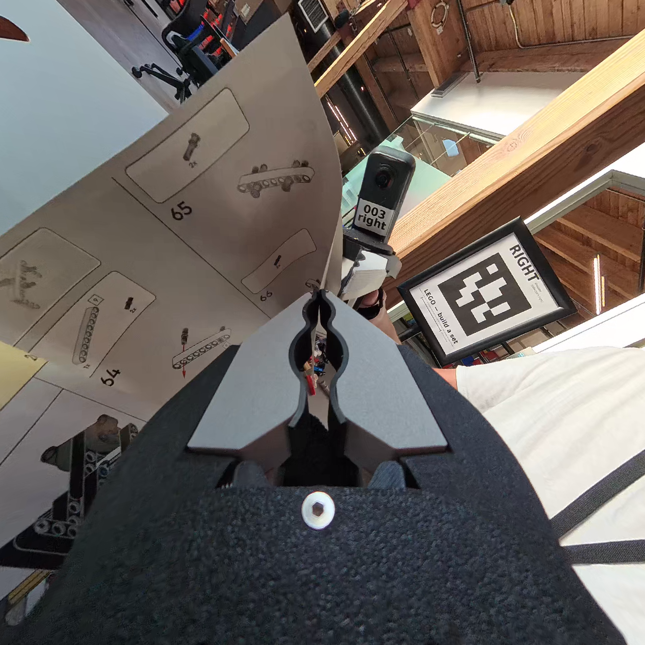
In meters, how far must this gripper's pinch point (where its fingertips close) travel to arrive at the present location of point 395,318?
2.484

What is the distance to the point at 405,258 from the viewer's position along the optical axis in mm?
817

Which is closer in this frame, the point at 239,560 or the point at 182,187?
the point at 239,560

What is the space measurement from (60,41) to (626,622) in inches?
30.65

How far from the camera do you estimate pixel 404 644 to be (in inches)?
1.44

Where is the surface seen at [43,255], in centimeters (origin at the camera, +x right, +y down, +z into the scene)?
(-11.0, -2.6, 10.7)

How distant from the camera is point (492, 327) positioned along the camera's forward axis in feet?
2.174

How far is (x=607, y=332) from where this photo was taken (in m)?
1.481

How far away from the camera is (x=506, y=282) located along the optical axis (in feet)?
2.096

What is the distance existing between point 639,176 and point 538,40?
2696 millimetres

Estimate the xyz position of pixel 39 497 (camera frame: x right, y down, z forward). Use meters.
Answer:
(-0.094, 0.058, 0.090)

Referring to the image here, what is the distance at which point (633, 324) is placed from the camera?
146.4cm

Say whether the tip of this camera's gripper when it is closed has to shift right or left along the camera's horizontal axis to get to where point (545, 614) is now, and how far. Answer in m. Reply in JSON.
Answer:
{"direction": "right", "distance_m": 0.032}

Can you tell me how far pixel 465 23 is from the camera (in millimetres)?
3369

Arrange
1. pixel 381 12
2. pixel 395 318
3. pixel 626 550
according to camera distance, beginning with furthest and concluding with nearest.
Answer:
pixel 381 12 → pixel 395 318 → pixel 626 550

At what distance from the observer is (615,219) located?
3.496 m

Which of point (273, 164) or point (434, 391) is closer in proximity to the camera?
point (434, 391)

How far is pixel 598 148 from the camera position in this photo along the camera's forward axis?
0.676 meters

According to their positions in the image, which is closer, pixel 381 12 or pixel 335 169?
pixel 335 169

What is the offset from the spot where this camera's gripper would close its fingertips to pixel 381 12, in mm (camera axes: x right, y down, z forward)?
(805, -4244, 3562)

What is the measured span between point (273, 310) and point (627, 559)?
1.295 ft

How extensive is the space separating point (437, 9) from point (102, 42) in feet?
14.246

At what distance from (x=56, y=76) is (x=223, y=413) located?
0.383 meters

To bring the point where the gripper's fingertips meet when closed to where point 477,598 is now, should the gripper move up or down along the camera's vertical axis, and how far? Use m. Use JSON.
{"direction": "down", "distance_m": 0.055}

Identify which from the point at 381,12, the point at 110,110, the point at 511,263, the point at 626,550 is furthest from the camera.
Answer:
the point at 381,12

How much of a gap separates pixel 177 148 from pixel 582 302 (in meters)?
5.855

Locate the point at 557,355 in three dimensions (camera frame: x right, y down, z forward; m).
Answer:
(0.377, 0.054, 0.435)
